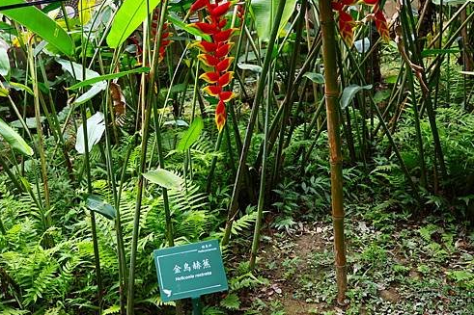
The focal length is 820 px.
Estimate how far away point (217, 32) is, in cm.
255.7
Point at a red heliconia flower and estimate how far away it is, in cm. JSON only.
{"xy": [215, 46], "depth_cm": 257.6}
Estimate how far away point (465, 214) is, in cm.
356.9
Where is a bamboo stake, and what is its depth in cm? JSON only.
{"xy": [332, 111], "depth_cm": 260.9}
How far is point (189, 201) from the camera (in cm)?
348.9
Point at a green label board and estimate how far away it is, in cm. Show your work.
Location: (190, 271)
Endpoints: (157, 276), (222, 265)
Span in pixels = sqrt((222 - 157)^2 + (276 - 265)^2) = 66 px
Actual span: about 21.7 cm
Depth = focal length * actual span / span in pixels = 820 * 21.7 / 66 = 269.6 cm
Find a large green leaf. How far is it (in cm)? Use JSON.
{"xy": [32, 19], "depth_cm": 243.4}
